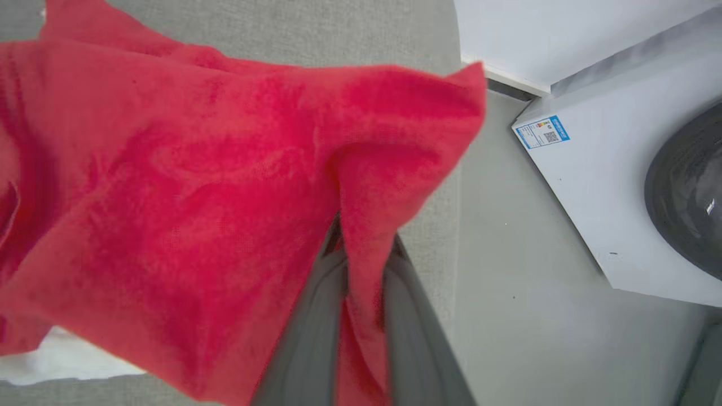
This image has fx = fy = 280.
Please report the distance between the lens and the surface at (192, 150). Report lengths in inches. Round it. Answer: 5 inches.
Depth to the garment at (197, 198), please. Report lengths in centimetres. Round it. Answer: 13 centimetres from the camera.
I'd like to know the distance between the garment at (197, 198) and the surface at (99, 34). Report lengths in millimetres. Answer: Just about 95 millimetres.
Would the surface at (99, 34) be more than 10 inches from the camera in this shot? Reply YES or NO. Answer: NO
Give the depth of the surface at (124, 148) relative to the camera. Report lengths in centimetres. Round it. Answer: The camera is 12 centimetres from the surface at (124, 148).
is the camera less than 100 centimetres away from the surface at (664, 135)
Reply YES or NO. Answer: YES
